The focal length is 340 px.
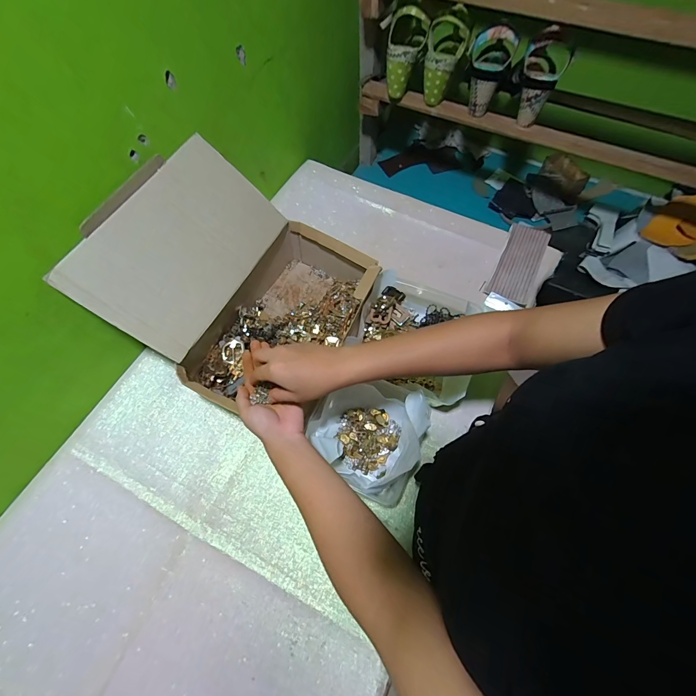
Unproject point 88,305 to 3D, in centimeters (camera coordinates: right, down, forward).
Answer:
(-34.7, -5.7, 45.7)

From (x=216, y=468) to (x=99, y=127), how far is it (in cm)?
49.8

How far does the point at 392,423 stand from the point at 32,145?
597 millimetres

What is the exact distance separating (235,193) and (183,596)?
618 millimetres

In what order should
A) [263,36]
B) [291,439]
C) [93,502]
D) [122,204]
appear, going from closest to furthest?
1. [291,439]
2. [122,204]
3. [93,502]
4. [263,36]

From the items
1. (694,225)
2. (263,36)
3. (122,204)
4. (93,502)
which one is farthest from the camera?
(694,225)

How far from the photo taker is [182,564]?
49.6 cm

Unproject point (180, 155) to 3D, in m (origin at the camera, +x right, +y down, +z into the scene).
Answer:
(-0.257, -0.296, 0.525)

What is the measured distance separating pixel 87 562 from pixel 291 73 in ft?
3.06

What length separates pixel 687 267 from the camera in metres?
0.79

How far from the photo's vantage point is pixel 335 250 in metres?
0.61

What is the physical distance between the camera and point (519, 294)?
677mm

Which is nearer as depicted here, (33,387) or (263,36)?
(33,387)

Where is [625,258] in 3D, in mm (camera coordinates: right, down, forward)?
(669, -217, 822)

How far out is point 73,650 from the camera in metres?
0.46

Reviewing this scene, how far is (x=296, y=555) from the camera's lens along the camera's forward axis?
1.634 ft

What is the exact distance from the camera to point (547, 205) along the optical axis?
93.0 cm

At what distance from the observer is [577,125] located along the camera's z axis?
81.8 cm

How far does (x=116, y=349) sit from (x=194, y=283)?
0.17 metres

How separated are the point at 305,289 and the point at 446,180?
0.63 m

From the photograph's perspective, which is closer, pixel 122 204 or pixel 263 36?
pixel 122 204

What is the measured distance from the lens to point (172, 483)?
54.0 cm

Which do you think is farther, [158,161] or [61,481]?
[61,481]
